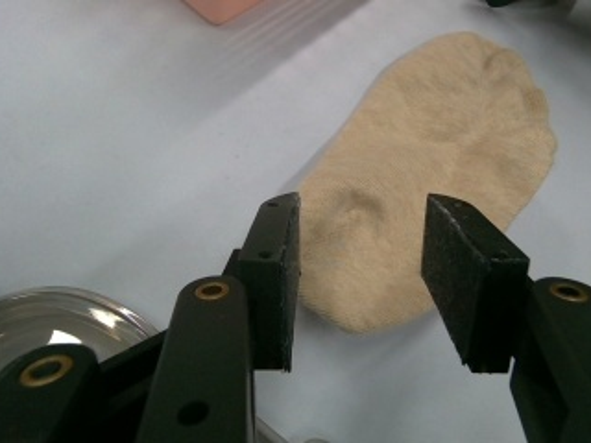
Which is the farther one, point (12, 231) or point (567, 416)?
point (12, 231)

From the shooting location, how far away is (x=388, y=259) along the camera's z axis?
0.143m

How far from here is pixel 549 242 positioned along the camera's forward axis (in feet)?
0.558

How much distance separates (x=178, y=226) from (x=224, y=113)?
2.01 inches

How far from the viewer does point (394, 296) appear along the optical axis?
0.463 ft

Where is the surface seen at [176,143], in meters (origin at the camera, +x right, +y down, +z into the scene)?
(-0.044, -0.029, 0.154)

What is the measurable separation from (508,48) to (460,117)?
67 mm

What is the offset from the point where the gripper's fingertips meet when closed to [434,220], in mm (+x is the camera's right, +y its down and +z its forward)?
(17, -2, -12)

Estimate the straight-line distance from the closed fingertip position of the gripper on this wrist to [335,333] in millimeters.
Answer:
46

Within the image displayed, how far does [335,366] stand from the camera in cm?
13.3

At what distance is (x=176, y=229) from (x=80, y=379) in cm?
8.7

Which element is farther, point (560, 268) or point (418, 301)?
point (560, 268)

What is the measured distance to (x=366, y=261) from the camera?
0.143m

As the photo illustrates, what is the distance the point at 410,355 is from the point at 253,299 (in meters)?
0.085

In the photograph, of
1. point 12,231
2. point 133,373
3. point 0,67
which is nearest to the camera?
point 133,373

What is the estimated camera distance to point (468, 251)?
7.8 cm

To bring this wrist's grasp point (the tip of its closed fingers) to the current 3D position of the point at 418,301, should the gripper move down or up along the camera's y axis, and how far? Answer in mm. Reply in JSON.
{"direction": "down", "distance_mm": 27}

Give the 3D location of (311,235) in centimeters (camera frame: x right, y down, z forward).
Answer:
(0.5, 0.5, 13.3)

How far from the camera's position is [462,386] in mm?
139

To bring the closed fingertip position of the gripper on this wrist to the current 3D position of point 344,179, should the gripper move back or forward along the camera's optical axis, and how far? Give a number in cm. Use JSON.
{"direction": "forward", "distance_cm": 4.0}

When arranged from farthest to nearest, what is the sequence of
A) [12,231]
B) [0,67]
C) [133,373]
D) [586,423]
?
[0,67] > [12,231] > [133,373] > [586,423]

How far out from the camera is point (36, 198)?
0.136 metres

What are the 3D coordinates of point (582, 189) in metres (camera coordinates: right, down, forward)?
(0.141, -0.016, 0.186)

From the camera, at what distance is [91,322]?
12.2 cm

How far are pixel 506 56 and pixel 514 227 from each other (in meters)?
0.098

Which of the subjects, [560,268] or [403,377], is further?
[560,268]

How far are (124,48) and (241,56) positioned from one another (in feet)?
0.152
